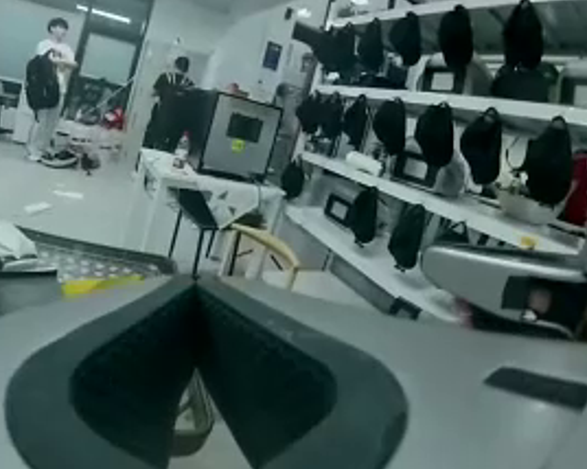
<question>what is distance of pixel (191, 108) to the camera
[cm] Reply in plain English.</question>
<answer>Somewhere near 193cm.</answer>
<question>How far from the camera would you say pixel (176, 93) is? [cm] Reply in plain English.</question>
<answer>Pixel (176, 93) sits about 199cm away.</answer>
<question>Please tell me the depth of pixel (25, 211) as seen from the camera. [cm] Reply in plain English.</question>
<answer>Pixel (25, 211) sits about 199cm away.</answer>
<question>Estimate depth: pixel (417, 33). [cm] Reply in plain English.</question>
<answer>Its depth is about 135cm.</answer>
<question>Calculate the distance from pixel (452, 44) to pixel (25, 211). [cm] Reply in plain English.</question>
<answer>It comes to 286cm.</answer>
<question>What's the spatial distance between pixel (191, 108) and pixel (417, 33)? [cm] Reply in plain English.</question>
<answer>Somewhere around 137cm.</answer>
